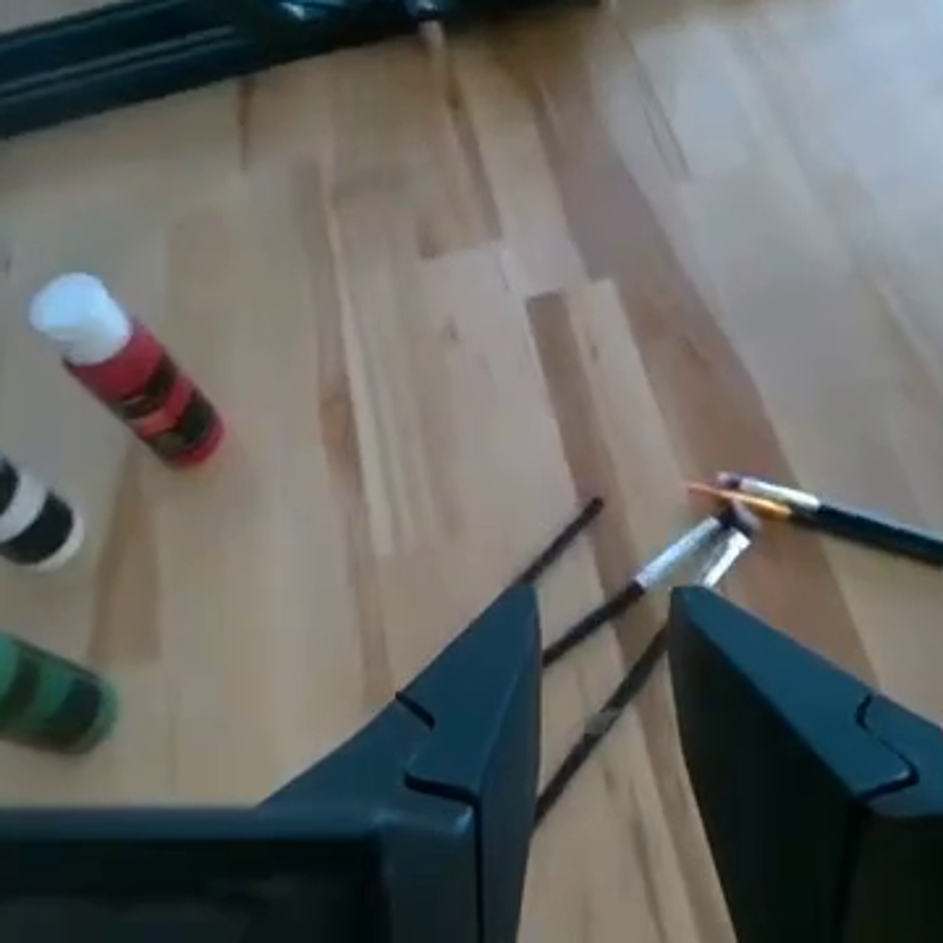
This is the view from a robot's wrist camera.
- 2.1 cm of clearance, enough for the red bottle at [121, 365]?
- no
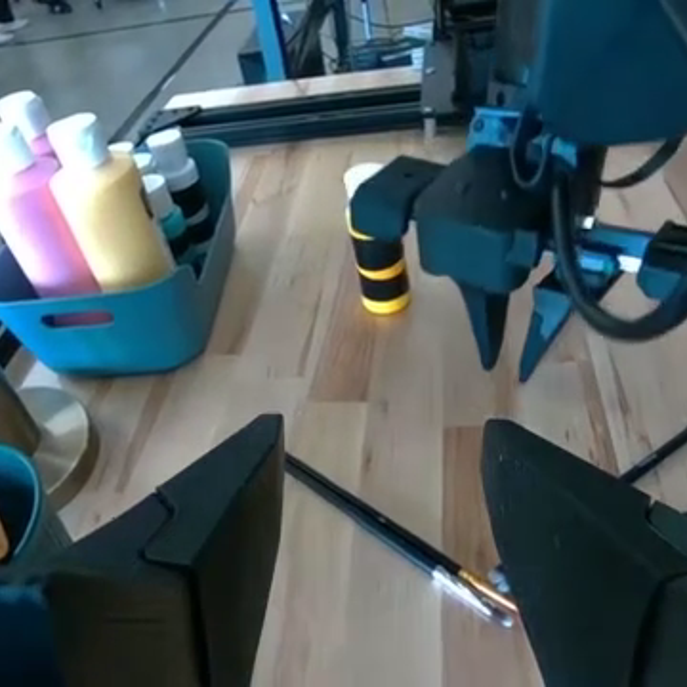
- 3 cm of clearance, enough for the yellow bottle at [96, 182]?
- no
